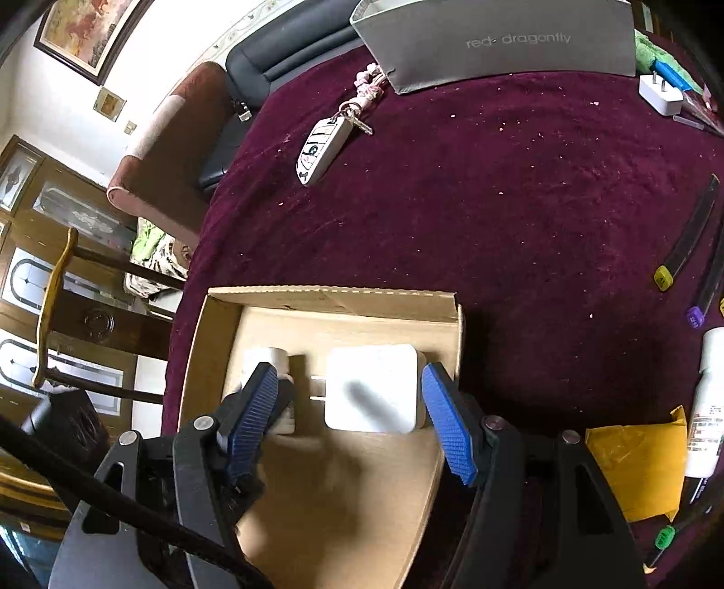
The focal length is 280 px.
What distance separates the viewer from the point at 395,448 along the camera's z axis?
140mm

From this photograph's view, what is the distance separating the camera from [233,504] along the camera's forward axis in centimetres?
8.1

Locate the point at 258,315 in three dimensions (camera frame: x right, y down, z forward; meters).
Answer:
(-0.076, 0.015, 0.227)

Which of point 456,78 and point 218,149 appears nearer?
point 456,78

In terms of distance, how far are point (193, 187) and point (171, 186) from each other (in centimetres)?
11.9

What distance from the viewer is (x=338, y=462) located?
15.2 cm

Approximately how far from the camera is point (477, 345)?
0.450ft

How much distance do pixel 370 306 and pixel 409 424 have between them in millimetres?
68

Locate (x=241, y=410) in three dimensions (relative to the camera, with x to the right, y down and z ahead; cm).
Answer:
(-3.4, 3.6, 8.0)

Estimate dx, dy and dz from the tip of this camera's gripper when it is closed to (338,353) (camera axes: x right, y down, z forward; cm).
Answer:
(-0.6, -0.7, 1.9)

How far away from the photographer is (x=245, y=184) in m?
0.310

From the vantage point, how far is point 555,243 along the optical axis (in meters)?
0.126

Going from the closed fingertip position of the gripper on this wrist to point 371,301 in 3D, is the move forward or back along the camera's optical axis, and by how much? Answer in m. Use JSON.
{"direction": "forward", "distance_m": 0.020}

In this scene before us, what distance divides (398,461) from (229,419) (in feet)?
0.339

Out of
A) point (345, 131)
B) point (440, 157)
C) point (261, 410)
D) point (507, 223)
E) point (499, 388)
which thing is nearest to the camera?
point (261, 410)

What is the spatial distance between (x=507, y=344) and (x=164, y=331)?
2.764 feet

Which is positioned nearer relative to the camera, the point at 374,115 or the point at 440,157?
the point at 440,157

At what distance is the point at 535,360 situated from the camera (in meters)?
0.118

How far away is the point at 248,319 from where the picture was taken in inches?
9.16

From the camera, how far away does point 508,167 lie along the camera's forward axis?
15.4 cm

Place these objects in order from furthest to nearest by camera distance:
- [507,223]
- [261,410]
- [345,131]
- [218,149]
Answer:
[218,149]
[345,131]
[507,223]
[261,410]

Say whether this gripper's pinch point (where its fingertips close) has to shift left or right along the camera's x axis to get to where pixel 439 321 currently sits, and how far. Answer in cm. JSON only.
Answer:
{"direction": "right", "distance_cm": 5.1}

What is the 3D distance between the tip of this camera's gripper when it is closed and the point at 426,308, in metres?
0.051

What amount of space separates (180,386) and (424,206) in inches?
11.81

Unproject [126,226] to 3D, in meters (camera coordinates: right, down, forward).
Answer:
(-2.350, -0.758, 2.206)

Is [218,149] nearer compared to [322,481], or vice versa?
[322,481]

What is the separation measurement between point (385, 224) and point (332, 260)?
4.8cm
